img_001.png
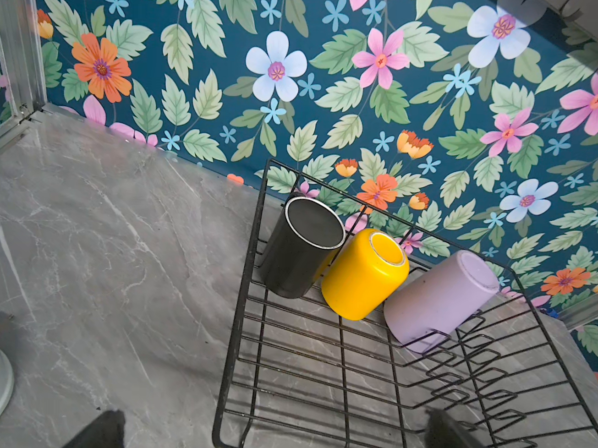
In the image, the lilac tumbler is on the right.
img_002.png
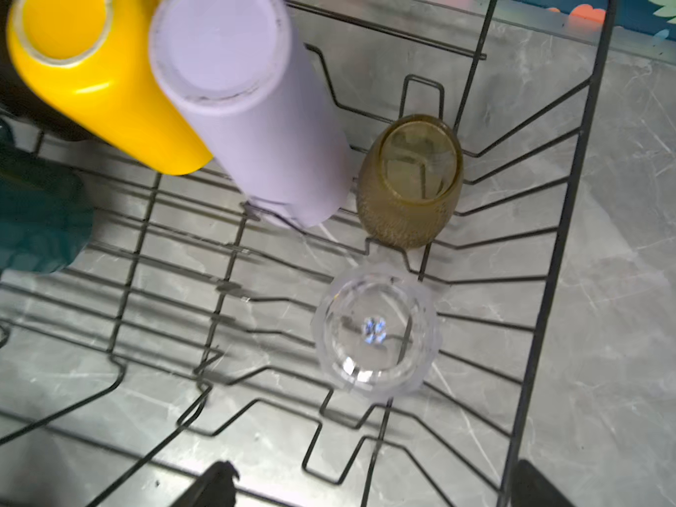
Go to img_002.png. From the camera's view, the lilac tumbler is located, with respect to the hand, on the left.
